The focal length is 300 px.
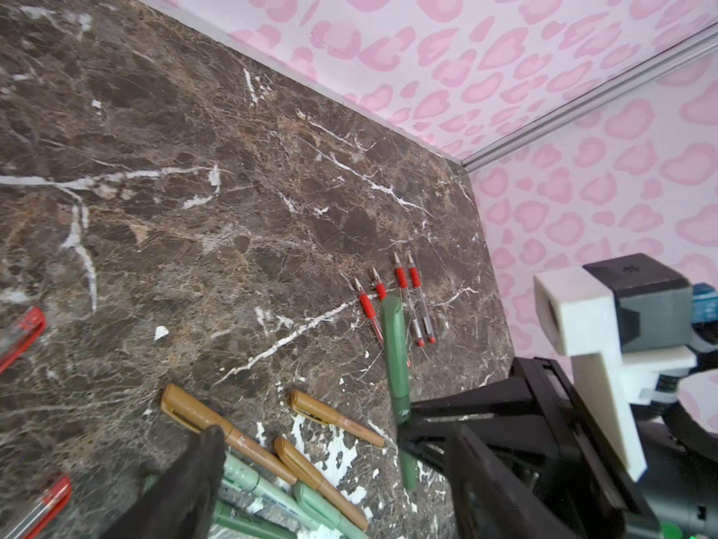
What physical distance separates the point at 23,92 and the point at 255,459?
0.301 meters

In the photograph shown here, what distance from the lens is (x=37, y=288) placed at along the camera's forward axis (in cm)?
17.3

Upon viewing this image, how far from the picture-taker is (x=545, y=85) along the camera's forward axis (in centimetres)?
61.5

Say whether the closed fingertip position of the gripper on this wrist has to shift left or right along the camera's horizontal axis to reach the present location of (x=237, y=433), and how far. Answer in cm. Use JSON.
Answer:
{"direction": "left", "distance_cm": 8.9}

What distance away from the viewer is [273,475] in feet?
0.841

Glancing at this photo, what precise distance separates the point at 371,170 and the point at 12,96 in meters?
0.390

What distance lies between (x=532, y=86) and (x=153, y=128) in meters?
0.661

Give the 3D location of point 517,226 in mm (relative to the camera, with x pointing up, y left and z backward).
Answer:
(101, -393, -790)

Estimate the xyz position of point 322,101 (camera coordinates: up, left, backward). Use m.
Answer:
(0.228, 0.055, -0.432)

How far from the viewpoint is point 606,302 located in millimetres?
131

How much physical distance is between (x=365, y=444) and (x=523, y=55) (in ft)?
1.993

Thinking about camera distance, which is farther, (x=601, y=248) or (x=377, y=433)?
(x=601, y=248)

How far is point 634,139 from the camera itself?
649 millimetres

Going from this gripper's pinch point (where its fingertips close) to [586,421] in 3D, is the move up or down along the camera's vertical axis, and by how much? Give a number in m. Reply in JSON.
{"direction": "down", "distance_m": 0.026}

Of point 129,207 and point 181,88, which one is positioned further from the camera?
point 181,88

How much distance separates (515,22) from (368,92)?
0.735 ft

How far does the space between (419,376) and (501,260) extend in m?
0.494

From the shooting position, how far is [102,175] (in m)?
0.212

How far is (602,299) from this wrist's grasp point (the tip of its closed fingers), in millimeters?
118

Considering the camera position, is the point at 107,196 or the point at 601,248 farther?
the point at 601,248

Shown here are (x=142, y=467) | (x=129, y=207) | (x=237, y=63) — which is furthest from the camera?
(x=237, y=63)

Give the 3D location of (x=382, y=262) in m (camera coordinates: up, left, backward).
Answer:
(0.009, -0.031, -0.443)

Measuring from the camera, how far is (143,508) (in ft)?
0.200

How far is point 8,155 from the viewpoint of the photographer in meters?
0.176

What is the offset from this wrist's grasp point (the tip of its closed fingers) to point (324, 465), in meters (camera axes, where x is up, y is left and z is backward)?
(-0.130, 0.027, -0.201)

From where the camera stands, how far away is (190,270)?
0.243m

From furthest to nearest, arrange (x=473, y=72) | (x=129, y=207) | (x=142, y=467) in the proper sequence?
(x=473, y=72) → (x=129, y=207) → (x=142, y=467)
